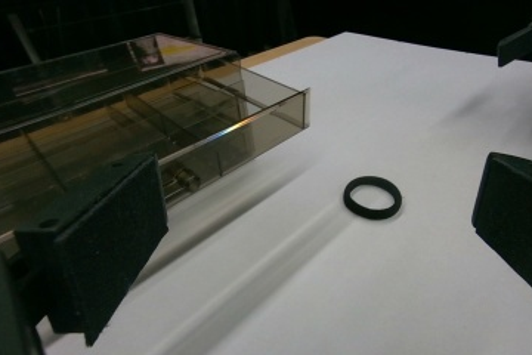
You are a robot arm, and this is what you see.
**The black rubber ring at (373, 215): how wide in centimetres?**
around 4.6 centimetres

